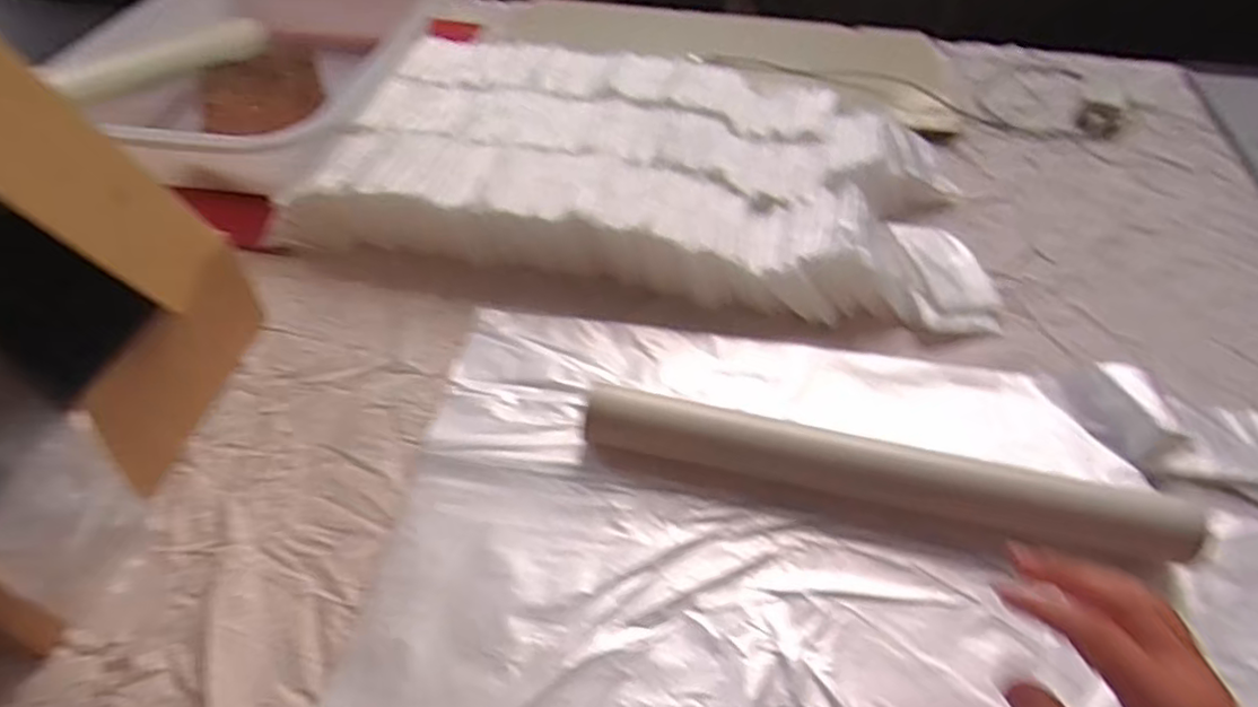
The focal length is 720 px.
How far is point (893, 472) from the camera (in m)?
0.421
